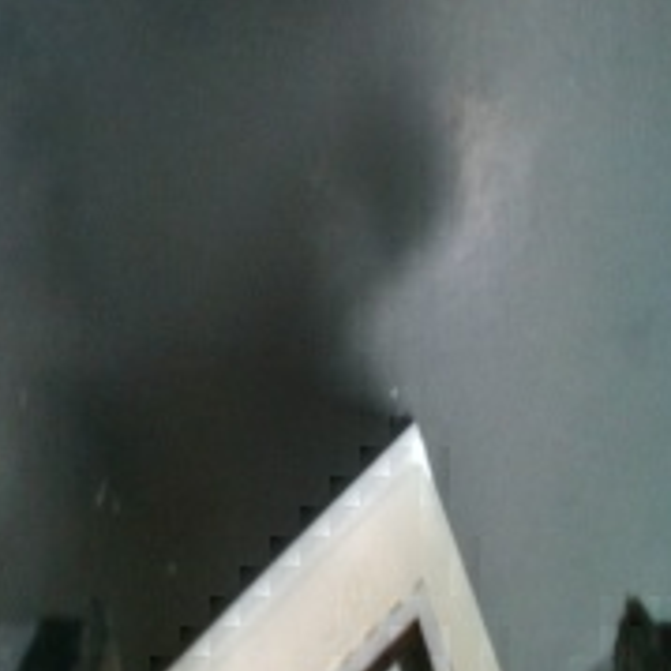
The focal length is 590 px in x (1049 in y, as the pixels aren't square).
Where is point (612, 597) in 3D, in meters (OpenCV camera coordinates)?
(0.071, 0.038, 0.152)

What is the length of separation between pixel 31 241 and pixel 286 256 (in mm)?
36

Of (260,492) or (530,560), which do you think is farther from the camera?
(530,560)

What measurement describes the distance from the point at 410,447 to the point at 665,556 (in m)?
0.09

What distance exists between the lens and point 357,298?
10.0cm

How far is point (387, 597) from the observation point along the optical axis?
103 mm

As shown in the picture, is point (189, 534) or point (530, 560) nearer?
point (189, 534)

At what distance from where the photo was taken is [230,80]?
83mm

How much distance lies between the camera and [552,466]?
12.9 centimetres

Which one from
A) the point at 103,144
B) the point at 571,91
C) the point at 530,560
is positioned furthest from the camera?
the point at 530,560

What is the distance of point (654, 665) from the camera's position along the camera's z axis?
7.6 cm

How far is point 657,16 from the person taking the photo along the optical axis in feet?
0.33

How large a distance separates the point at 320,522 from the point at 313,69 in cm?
5.0

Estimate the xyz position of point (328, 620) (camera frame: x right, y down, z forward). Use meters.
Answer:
(-0.001, 0.029, 0.106)

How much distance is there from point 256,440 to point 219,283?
0.02m

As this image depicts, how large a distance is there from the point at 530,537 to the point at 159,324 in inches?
3.44

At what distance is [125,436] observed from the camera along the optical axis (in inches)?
3.74

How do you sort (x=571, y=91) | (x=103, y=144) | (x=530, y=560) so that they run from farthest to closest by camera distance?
(x=530, y=560) > (x=571, y=91) > (x=103, y=144)

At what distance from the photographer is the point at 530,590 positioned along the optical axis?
14.0cm

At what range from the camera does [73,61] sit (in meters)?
0.08

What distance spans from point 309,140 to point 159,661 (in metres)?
0.06

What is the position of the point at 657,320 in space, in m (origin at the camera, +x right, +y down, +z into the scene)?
(0.067, -0.002, 0.124)
